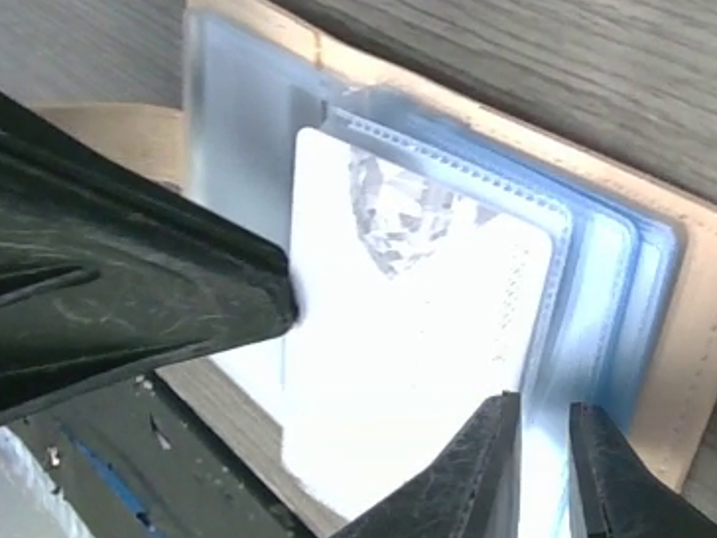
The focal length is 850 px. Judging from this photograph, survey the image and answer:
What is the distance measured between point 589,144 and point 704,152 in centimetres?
2.2

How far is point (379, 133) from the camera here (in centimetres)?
16.1

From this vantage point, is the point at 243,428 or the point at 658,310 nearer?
the point at 658,310

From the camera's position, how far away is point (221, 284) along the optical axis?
171mm

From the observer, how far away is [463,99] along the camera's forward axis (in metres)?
0.158

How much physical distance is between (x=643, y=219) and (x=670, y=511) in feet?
0.182

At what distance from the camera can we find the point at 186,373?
0.286 meters

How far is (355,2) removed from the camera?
0.183 metres

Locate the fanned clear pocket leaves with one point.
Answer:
(627, 292)

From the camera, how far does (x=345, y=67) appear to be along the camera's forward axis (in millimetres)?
184

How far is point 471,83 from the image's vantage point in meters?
0.160

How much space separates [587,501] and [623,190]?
5.8cm

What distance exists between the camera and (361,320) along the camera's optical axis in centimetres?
17.2

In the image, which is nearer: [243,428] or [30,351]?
[30,351]

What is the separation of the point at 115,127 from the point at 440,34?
0.370ft

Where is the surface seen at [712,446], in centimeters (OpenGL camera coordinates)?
(5.8, -2.9, -13.1)

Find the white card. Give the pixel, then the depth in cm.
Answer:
(406, 332), 16.4 cm

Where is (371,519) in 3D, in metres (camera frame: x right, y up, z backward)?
(0.002, -0.027, -0.092)

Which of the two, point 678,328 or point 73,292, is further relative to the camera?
point 73,292
